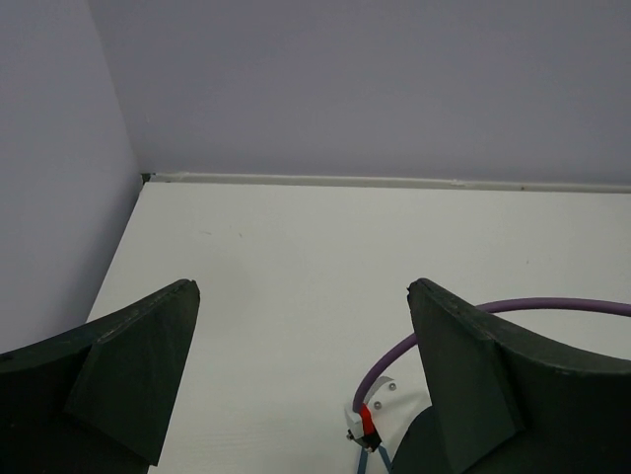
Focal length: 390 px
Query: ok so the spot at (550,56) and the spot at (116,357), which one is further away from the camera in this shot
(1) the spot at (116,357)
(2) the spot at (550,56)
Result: (2)
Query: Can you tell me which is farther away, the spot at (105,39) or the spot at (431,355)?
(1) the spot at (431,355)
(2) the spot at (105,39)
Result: (2)
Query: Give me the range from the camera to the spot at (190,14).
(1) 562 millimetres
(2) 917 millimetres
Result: (1)
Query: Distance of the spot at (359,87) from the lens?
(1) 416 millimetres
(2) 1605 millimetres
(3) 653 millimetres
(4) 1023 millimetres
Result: (3)
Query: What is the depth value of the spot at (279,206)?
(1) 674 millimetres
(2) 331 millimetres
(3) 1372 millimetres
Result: (1)
